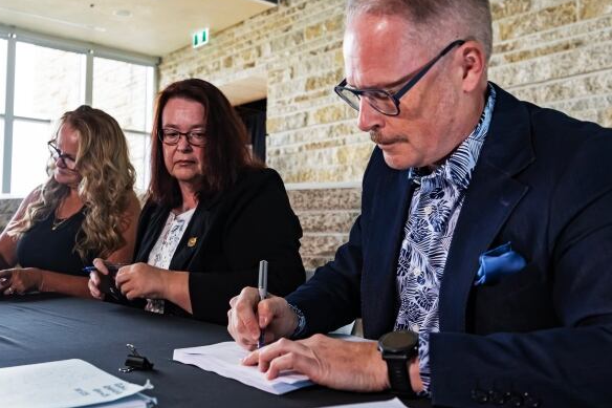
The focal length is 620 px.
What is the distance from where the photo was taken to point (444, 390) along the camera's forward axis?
795 millimetres

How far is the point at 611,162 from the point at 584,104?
378cm

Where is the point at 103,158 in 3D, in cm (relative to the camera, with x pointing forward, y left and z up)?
(251, 83, 18)

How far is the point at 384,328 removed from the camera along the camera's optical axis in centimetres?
129

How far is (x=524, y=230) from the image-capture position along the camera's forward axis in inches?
40.4

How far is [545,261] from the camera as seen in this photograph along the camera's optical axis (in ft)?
3.25

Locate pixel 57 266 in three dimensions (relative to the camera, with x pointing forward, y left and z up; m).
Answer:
(2.41, 0.98, -0.25)

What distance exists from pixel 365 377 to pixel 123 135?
204cm

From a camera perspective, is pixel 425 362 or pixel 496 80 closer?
pixel 425 362

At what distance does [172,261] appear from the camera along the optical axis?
1938mm

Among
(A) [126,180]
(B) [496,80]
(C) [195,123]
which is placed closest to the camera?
(C) [195,123]

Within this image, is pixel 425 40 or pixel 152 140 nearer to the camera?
pixel 425 40

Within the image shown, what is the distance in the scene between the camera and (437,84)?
3.73ft

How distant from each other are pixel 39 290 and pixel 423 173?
146 cm

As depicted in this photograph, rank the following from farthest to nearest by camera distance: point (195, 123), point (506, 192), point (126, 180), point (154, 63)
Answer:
point (154, 63) → point (126, 180) → point (195, 123) → point (506, 192)

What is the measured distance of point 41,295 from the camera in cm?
204

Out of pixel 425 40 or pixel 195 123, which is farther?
pixel 195 123

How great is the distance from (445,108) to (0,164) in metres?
8.30

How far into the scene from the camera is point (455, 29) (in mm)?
1129

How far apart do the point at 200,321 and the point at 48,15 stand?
7499mm

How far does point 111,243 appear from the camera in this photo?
7.73 feet

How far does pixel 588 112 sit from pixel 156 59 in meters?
6.92

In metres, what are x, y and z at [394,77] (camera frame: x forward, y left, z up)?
(1.11, -0.16, 0.23)
